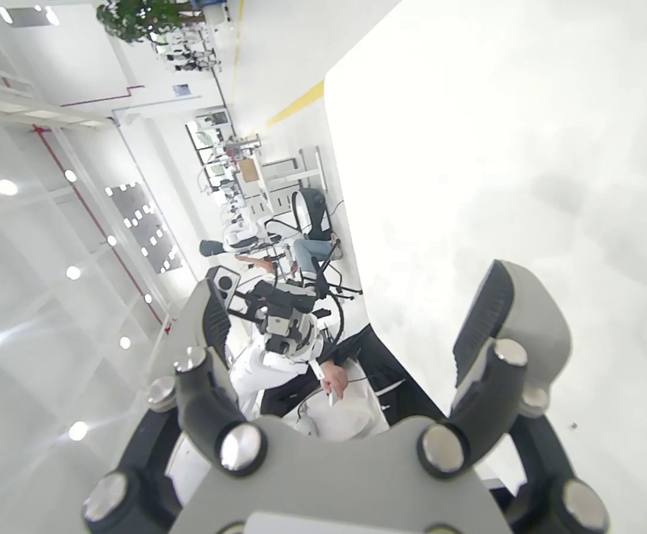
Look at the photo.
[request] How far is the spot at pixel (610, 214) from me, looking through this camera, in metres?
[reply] 0.147
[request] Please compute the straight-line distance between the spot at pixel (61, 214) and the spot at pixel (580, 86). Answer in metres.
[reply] 6.424
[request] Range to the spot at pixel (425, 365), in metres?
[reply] 0.460
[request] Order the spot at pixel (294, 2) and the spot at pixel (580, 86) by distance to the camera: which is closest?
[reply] spot at pixel (580, 86)
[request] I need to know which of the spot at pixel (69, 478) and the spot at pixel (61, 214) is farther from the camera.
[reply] spot at pixel (61, 214)
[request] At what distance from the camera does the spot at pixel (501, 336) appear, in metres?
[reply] 0.073
